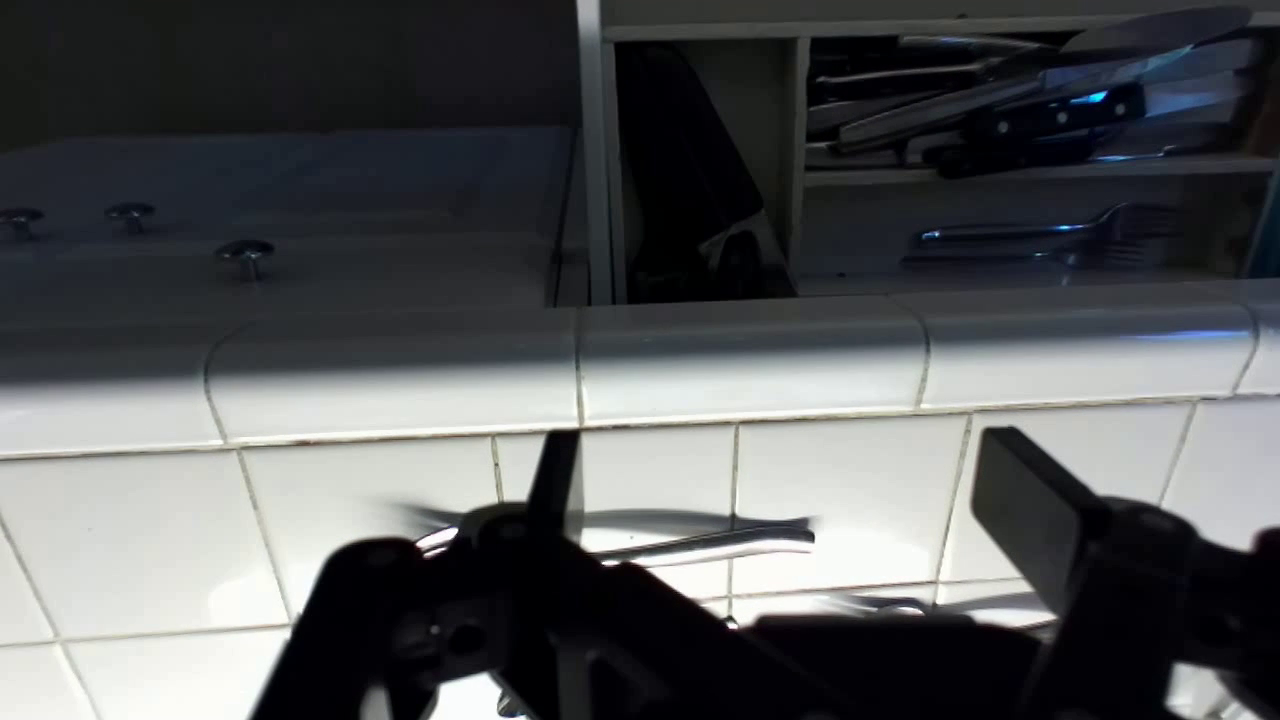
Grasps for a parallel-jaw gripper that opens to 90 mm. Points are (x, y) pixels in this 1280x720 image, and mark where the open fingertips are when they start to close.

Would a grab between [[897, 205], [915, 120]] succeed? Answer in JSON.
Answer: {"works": false, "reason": "misses"}

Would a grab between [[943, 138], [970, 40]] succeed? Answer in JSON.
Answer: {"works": false, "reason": "misses"}

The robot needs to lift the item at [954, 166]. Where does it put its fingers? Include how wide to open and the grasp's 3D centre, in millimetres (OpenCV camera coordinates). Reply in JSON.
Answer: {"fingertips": [[970, 189], [985, 133]], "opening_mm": 33, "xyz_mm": [198, -120, 436]}

